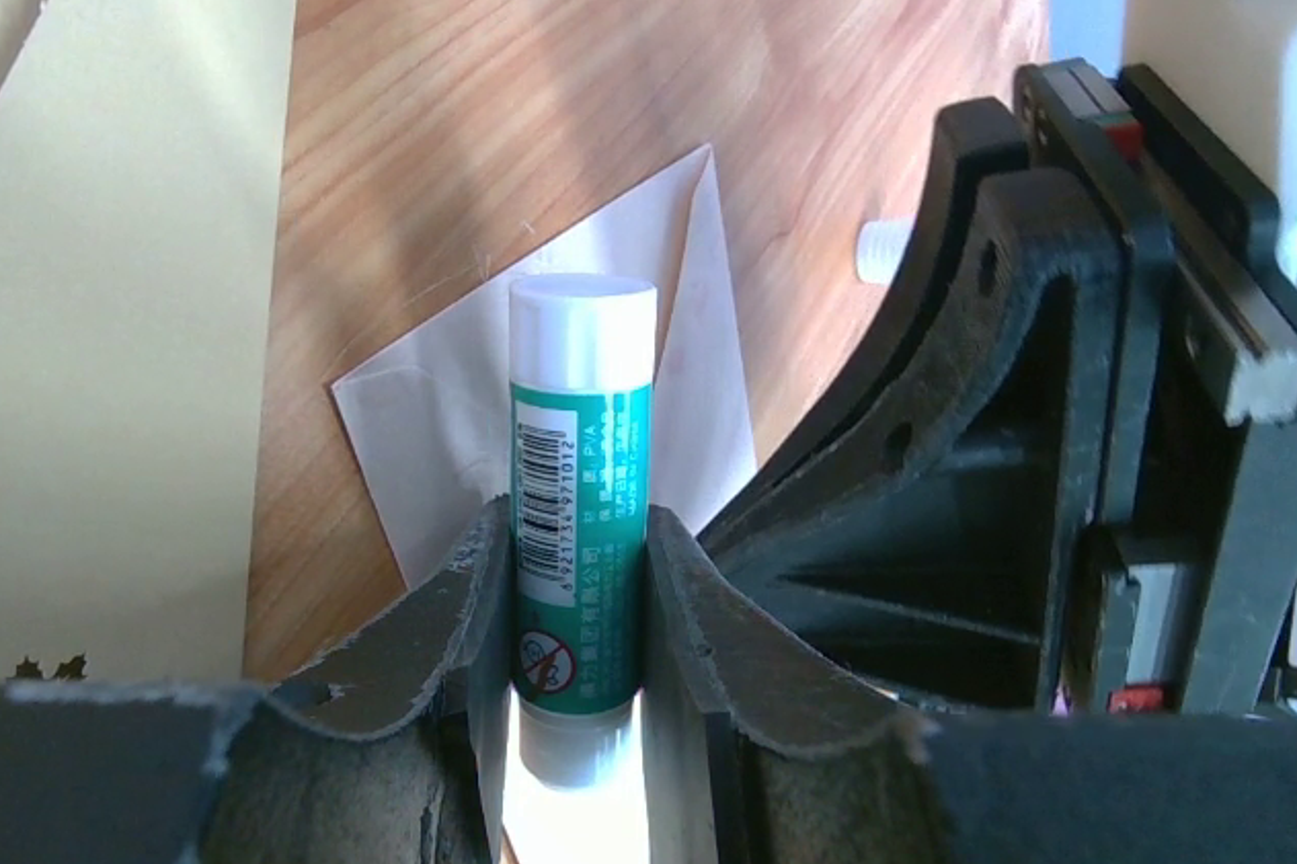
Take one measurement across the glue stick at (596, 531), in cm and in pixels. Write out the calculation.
Physical size ~ 1.8 cm
Edges: (514, 531), (643, 531)
Apparent size = 643 - 514 = 129 px
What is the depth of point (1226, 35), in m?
0.11
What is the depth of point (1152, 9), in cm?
12.5
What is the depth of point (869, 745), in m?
0.04
